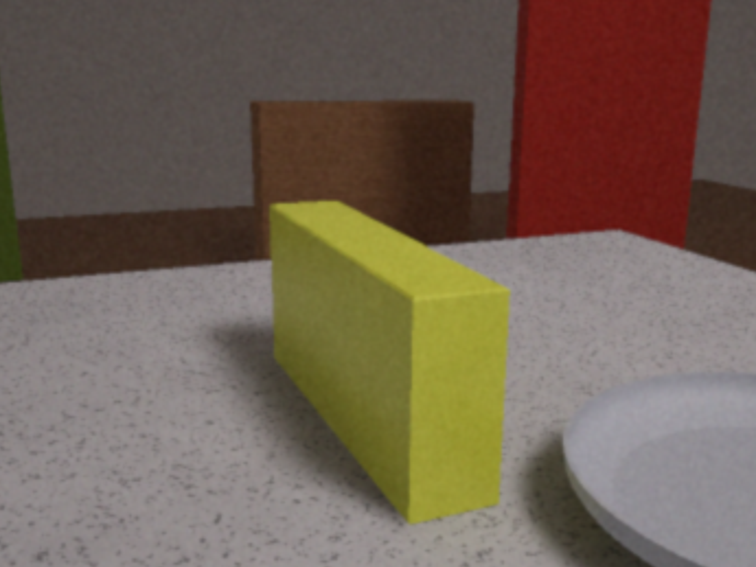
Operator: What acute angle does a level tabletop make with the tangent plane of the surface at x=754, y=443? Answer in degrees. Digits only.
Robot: 0
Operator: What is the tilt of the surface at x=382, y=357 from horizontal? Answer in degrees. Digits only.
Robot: 90
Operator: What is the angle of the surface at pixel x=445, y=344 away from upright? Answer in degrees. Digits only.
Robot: 0
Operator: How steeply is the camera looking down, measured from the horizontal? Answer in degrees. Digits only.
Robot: 15
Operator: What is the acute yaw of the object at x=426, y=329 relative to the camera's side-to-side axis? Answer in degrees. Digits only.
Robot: 68
